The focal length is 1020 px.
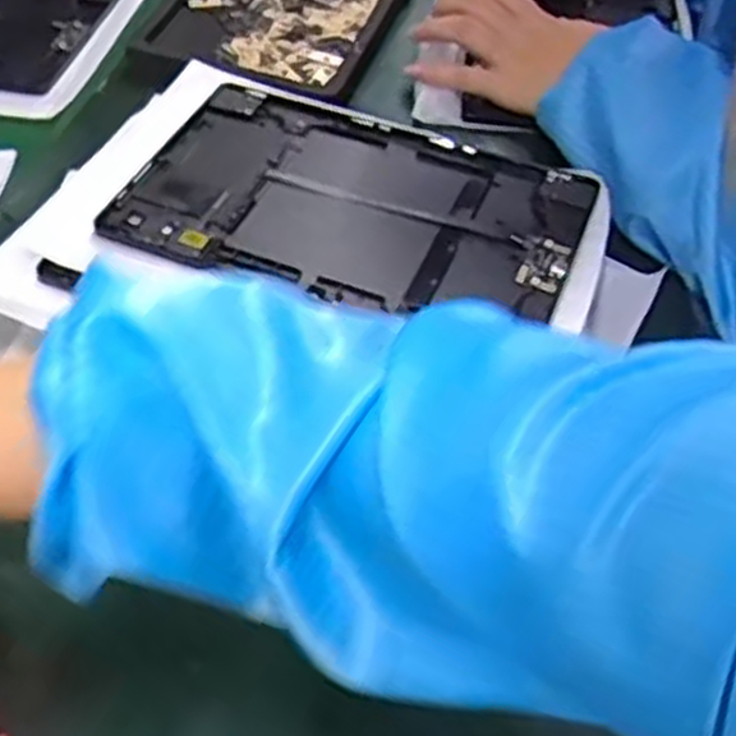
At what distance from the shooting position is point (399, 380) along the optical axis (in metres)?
0.294

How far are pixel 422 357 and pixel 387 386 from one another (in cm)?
1.4

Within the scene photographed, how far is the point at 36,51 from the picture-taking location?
70.7cm

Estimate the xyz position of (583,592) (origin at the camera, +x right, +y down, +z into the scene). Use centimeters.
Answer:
(5.1, 5.3, 25.3)

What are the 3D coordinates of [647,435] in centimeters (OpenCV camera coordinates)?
(6.4, 1.5, 24.3)

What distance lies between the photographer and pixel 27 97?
663 millimetres

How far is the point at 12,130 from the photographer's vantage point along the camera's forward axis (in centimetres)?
64.1

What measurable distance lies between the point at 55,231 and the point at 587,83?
32.3 centimetres

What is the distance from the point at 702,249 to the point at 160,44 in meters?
0.377

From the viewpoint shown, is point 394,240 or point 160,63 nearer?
point 394,240

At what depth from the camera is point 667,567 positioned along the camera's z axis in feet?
0.781

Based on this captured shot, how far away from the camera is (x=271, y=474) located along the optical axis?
0.297m

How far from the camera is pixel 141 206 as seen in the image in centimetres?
53.5

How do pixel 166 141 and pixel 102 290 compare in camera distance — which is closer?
pixel 102 290

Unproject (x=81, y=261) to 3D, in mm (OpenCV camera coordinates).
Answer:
(-146, -54, 505)

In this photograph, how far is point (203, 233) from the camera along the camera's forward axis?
0.524 meters

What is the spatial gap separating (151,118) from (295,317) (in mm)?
316

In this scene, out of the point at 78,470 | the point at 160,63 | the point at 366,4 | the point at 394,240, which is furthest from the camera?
the point at 366,4

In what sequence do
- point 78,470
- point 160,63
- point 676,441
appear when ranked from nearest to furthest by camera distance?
point 676,441
point 78,470
point 160,63

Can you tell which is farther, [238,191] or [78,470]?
[238,191]

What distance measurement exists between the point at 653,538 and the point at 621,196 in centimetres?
37.7

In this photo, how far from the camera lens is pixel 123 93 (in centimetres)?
66.3

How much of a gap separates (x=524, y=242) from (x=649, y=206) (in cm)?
8.3
